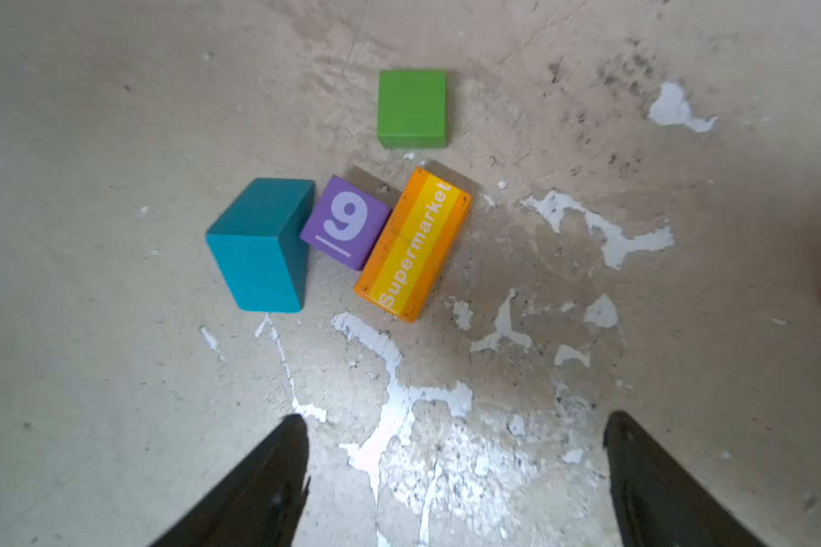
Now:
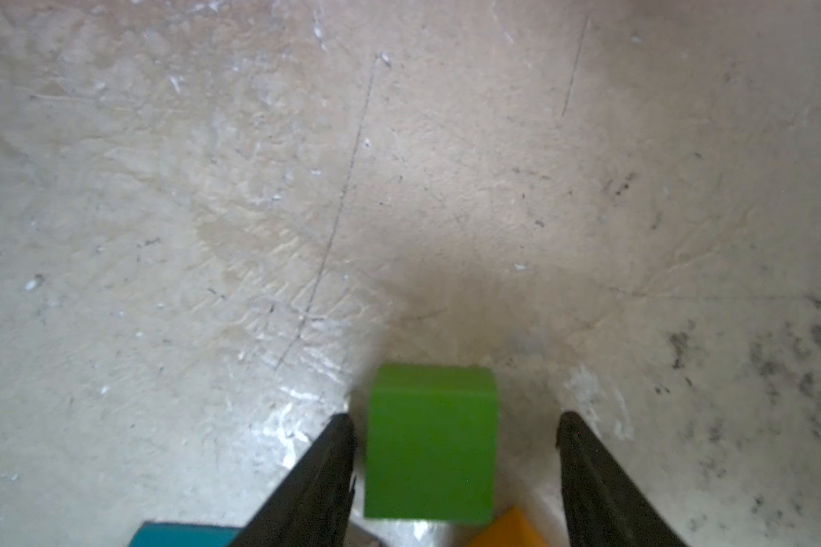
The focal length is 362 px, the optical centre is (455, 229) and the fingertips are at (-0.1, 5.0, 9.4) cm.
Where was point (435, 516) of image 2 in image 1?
[416, 135]
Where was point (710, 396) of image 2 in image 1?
[575, 97]
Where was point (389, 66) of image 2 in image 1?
out of view
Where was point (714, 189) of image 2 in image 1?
out of view
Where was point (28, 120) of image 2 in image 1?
out of view
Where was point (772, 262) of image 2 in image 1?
[604, 23]
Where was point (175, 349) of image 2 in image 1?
[277, 85]
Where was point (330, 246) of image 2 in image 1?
[359, 29]
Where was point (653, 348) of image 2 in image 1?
[540, 72]
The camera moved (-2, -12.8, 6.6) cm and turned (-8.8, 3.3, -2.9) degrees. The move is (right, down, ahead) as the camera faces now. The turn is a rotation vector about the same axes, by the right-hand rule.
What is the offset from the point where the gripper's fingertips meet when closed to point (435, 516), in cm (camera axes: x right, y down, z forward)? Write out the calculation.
In image 1: (416, 135)
Lens distortion: small
Corrected for the turn = (416, 135) rotated by (8.8, -3.3, 2.9) degrees = (399, 69)
Disparity in y = 69 - 516 = -447 px
Pixels from centre = 69 - 229 = -160 px
Depth = (focal length × move down - pixels from centre × move ahead) / disparity = (362 × (-12.8) - (-160) × 6.6) / (-447) = (-4633.6 - (-1056)) / (-447) = -3577.6 / (-447) = 8.0 cm
Right of the camera ≈ -0.5 cm
Down from the camera ≈ 5.9 cm
From the fingertips = (right, down, depth) - fingertips = (-0.5, 5.9, 8.0) - (-0.1, 5.0, 9.4) = (-0.4, 0.9, -1.4) cm
Would the fingertips close on that exact spot? yes
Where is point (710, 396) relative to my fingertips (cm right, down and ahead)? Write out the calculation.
In image 1: (575, 97)
Lens distortion: small
Corrected for the turn = (575, 97) rotated by (8.8, -3.3, 2.9) degrees = (568, 39)
Disparity in y = 39 - 396 = -357 px
Pixels from centre = 39 - 229 = -190 px
Depth = (focal length × move down - pixels from centre × move ahead) / disparity = (362 × (-12.8) - (-190) × 6.6) / (-357) = (-4633.6 - (-1254)) / (-357) = -3379.6 / (-357) = 9.5 cm
Right of the camera ≈ 6.7 cm
Down from the camera ≈ 4.1 cm
From the fingertips = (right, down, depth) - fingertips = (6.7, 4.1, 9.5) - (-0.1, 5.0, 9.4) = (6.8, -0.9, 0.1) cm
Would the fingertips close on that exact spot? no
